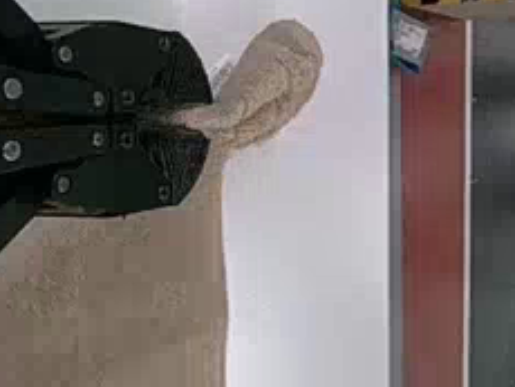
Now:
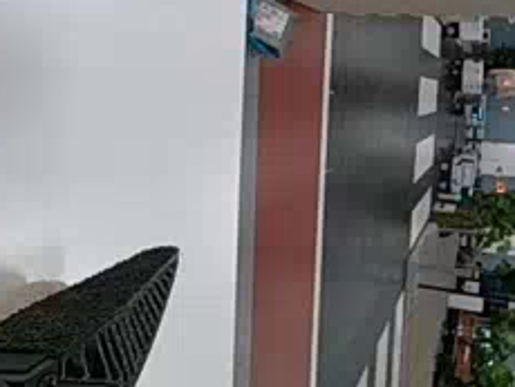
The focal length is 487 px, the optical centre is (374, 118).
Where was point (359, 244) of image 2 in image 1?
[508, 252]
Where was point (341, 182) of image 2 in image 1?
[487, 189]
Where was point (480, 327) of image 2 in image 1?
out of view
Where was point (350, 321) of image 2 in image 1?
[501, 330]
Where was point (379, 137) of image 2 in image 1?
out of view
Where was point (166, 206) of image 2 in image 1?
[322, 307]
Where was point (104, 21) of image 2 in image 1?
[259, 154]
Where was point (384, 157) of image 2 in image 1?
out of view
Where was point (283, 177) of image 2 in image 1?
[428, 188]
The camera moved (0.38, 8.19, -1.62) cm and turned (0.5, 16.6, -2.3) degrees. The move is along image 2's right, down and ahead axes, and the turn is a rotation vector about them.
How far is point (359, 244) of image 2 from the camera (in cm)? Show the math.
Match in image 1: (508, 252)
Lens distortion: small
With the camera's turn undone = (508, 252) rotated by (-0.5, -16.6, 2.3) degrees = (359, 254)
Disparity in y = 254 − 244 = 10 px
Pixels from centre = 254 − 118 = 136 px
Depth = (focal length × move down − pixels from centre × move ahead) ÷ disparity = (487 × 8.19 − 136 × (-1.62)) ÷ 10 = (3988.53 − (-220.32)) ÷ 10 = 4208.85 ÷ 10 = 420.9 cm
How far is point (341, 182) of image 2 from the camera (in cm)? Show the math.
Match in image 1: (487, 189)
Lens distortion: small
With the camera's turn undone = (487, 189) rotated by (-0.5, -16.6, 2.3) degrees = (341, 193)
Disparity in y = 193 − 182 = 11 px
Pixels from centre = 193 − 118 = 75 px
Depth = (focal length × move down − pixels from centre × move ahead) ÷ disparity = (487 × 8.19 − 75 × (-1.62)) ÷ 11 = (3988.53 − (-121.5)) ÷ 11 = 4110.03 ÷ 11 = 373.6 cm
